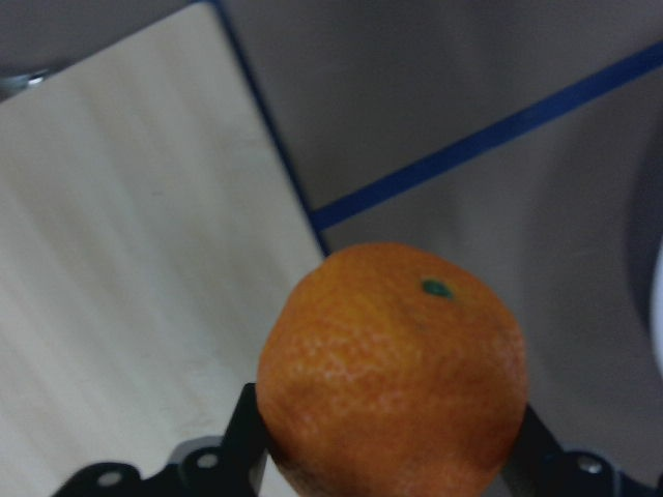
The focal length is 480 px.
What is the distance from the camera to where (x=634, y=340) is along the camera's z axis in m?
0.251

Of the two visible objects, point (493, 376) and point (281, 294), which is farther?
point (281, 294)

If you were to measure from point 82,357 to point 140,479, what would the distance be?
0.427ft

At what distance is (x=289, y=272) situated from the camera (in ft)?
0.694

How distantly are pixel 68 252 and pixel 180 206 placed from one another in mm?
50

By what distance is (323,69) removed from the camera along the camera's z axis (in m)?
0.190

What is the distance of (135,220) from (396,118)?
115mm

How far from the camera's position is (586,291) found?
9.35 inches

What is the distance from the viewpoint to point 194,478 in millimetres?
101

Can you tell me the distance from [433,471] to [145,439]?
6.62 inches

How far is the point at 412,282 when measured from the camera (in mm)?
127

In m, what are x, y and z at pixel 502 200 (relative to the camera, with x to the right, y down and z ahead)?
(0.076, -0.023, 0.217)

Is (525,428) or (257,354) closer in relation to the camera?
(525,428)

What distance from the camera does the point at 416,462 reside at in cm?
11.0

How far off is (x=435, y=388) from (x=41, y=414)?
0.196m

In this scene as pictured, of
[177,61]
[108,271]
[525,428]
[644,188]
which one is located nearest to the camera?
[525,428]

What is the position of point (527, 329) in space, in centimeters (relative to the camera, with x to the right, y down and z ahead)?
(9.7, 4.0, 24.2)

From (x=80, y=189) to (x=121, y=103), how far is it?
0.126ft

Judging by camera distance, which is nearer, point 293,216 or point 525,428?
point 525,428

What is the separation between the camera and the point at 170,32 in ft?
0.571

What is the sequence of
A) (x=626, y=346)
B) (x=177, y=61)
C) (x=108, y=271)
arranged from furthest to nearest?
(x=626, y=346)
(x=108, y=271)
(x=177, y=61)

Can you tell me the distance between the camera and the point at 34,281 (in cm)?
19.8

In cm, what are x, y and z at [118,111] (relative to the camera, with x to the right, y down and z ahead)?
(-8.1, -5.2, 18.0)
